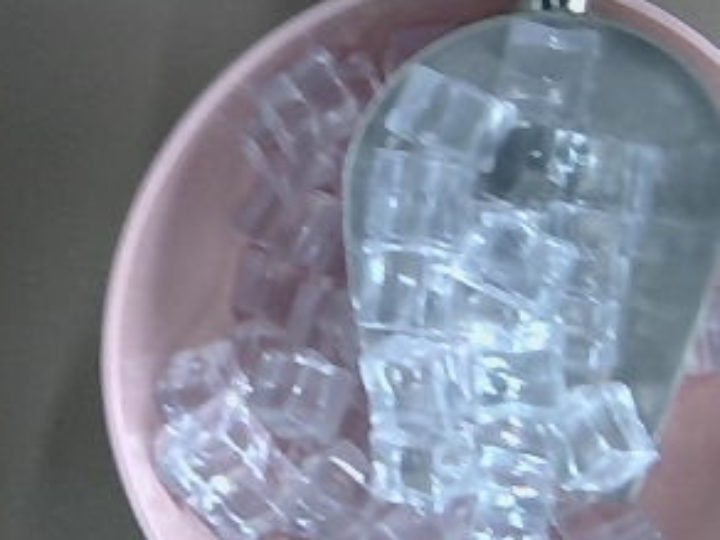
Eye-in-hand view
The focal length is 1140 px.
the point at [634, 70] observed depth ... 309 millimeters
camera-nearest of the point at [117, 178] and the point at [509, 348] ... The point at [509, 348]
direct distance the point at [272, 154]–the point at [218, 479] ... 94 millimeters
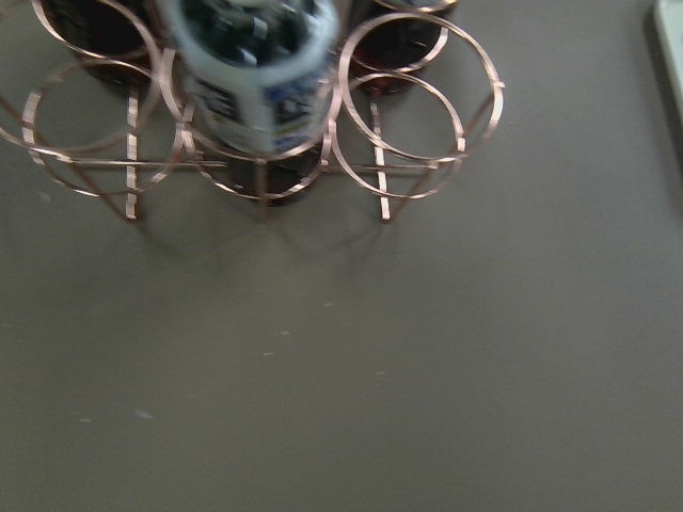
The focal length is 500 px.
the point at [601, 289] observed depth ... 378 millimeters
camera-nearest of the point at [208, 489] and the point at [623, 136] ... The point at [208, 489]
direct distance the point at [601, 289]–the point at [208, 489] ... 318 millimeters
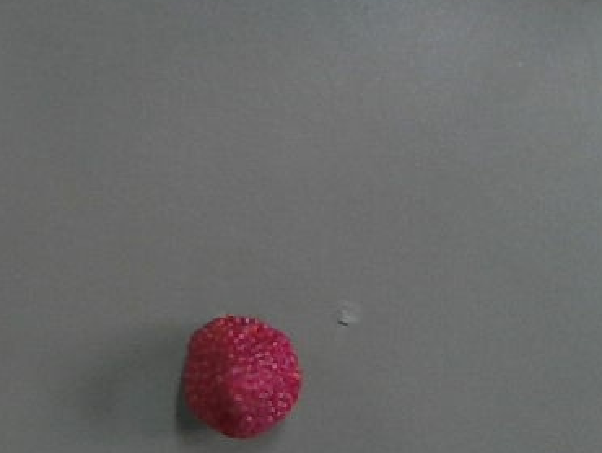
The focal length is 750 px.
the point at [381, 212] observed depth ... 224 millimeters
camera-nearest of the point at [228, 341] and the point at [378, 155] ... The point at [228, 341]
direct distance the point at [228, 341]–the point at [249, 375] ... 12 millimeters
